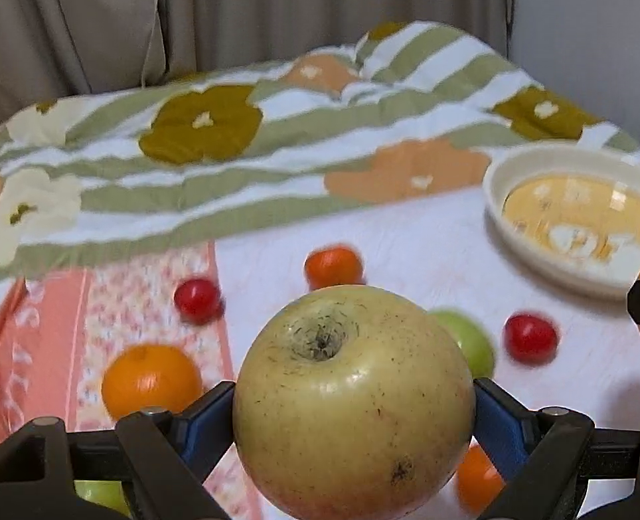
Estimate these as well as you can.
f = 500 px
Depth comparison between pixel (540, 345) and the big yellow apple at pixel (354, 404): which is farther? pixel (540, 345)
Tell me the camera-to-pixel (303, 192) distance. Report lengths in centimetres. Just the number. 74.9
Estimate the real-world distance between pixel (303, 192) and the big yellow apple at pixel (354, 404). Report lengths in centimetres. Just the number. 65.7
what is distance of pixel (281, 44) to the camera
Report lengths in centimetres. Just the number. 131.7
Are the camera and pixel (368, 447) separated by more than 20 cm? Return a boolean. false
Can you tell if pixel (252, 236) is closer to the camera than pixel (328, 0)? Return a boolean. true
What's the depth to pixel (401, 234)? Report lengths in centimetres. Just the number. 38.4
